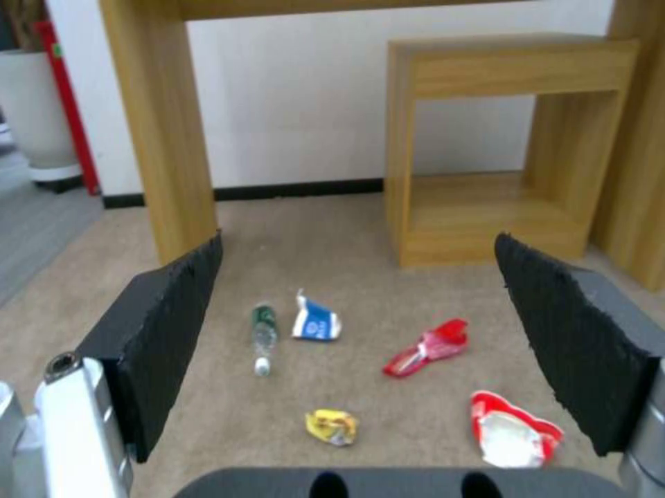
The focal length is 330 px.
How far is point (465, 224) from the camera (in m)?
1.063
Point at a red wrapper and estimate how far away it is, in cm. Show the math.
Position in the image: (428, 346)
Opposite edges: (383, 371), (465, 331)
Apparent size = √((465 − 383)² + (371 − 331)²) = 91 px
Actual size ≈ 21.4 cm
Distance from the camera = focal length × actual size / apparent size = 330 × 21.4 / 91 = 77.6 cm
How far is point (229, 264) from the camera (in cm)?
111.7
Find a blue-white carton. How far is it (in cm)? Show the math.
Position in the image: (315, 323)
Opposite edges: (297, 314), (339, 320)
Apparent size = √((339 − 297)² + (320 − 314)²) = 42 px
Actual size ≈ 11.2 cm
Distance from the camera = focal length × actual size / apparent size = 330 × 11.2 / 42 = 88.0 cm
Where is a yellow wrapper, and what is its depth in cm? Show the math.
Position in the image: (332, 425)
Opposite edges: (305, 427), (357, 427)
Apparent size = 357 − 305 = 52 px
Actual size ≈ 10.1 cm
Distance from the camera = focal length × actual size / apparent size = 330 × 10.1 / 52 = 64.1 cm
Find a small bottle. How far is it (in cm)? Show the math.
Position in the image: (263, 336)
Opposite edges: (253, 340), (278, 339)
Apparent size = √((278 − 253)² + (340 − 339)²) = 25 px
Actual size ≈ 6.1 cm
Distance from the camera = focal length × actual size / apparent size = 330 × 6.1 / 25 = 80.5 cm
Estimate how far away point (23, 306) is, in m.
0.993
